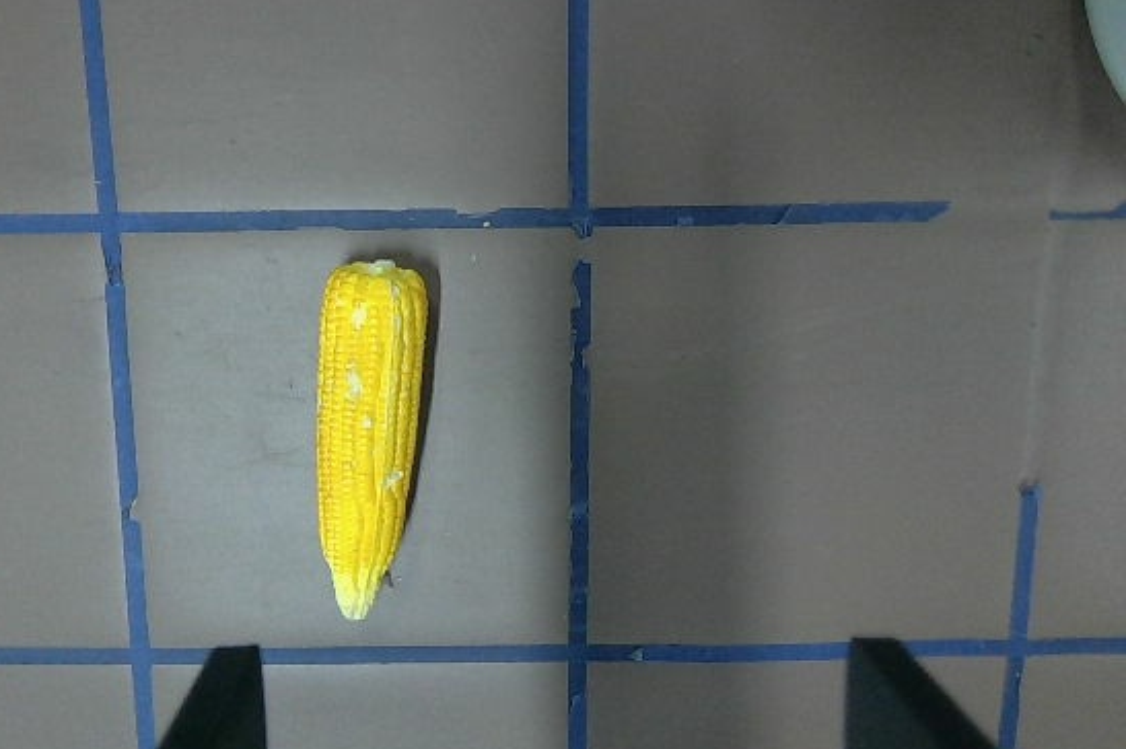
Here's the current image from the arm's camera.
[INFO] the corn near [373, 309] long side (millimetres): 184
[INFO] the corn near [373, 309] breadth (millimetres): 49
